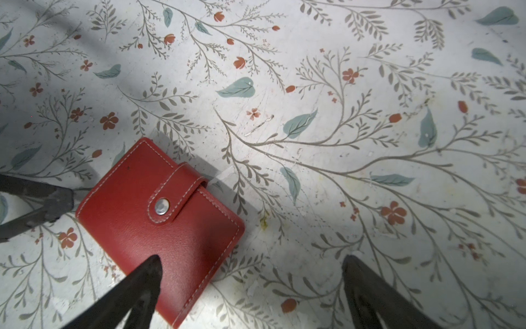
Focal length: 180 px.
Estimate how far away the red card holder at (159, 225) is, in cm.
12.4
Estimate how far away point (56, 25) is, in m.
0.20
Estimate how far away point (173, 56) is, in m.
0.18
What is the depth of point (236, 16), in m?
0.18
